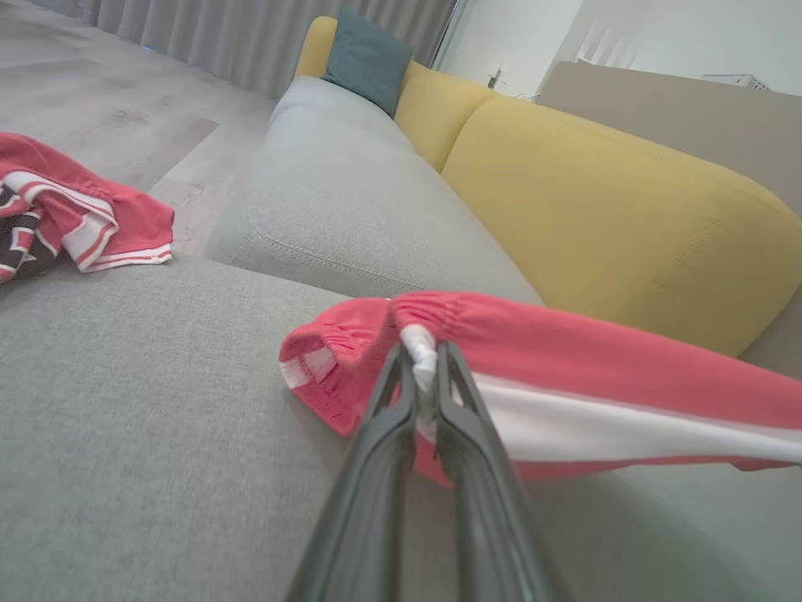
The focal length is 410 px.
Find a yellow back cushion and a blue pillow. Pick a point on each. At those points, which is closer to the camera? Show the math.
Yellow back cushion: at (623, 210), depth ≈ 71.0 cm
Blue pillow: at (368, 53), depth ≈ 231.5 cm
Comparison: 71.0 < 231.5
Closer: yellow back cushion
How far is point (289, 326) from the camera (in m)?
0.305
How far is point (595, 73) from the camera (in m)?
1.389
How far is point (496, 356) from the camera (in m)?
0.116
